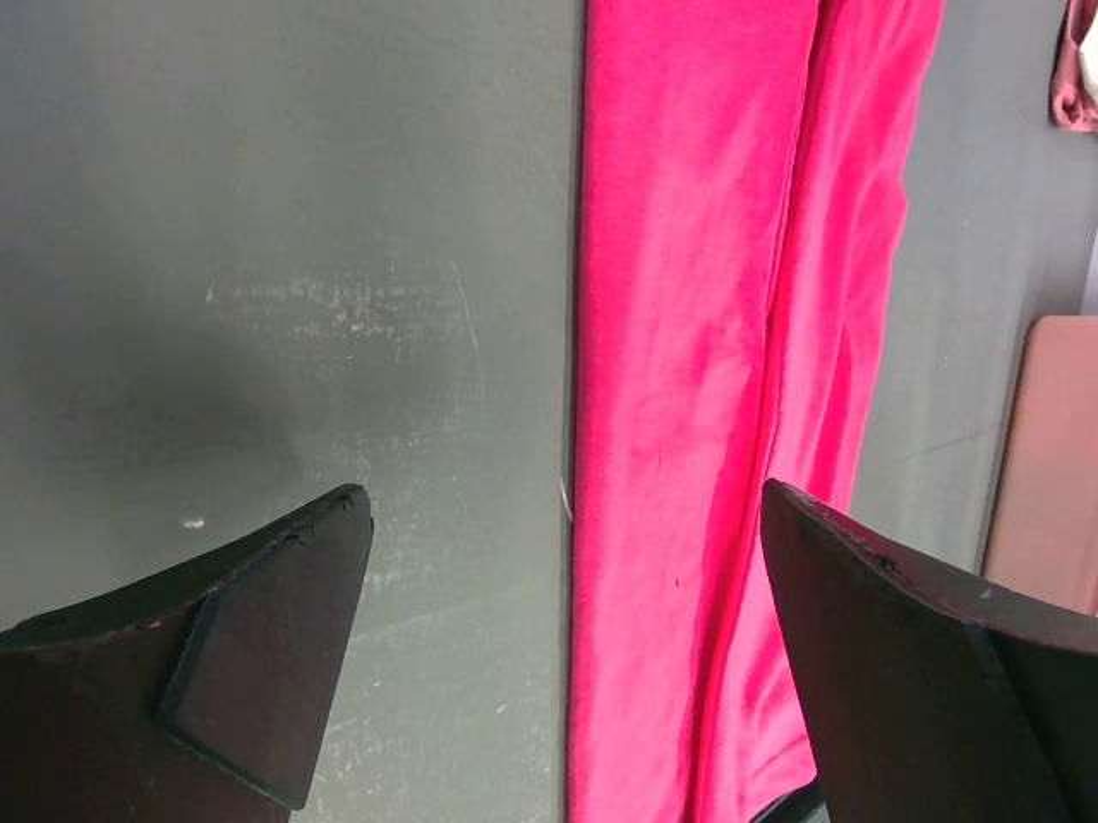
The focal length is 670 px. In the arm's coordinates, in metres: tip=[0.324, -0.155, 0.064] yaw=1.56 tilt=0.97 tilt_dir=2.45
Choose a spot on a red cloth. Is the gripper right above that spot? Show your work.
Red cloth: at (748, 132)
Going straight down, the gripper lands at: (440, 459)
Offset right in the picture ≈ 0.121 m
Offset up in the picture ≈ 0.101 m
Picture right, in the arm's axes = (cos(yaw), sin(yaw)) = (cos(1.56), sin(1.56)) = (0.011, 1.000)
Picture up, in the arm's axes = (-sin(yaw), cos(yaw)) = (-1.000, 0.011)
Move = offset right * picture right + offset up * picture up = 0.121 * (0.011, 1.000) + 0.101 * (-1.000, 0.011) = (-0.100, 0.122) m
New position = tip + move = (0.324, -0.155) + (-0.100, 0.122) = (0.224, -0.033) m
Length of the move = sqrt((-0.100)^2 + 0.122^2) = 0.158 m
Lined up (within 0.02 m)? 0.158 >= 0.02, so no
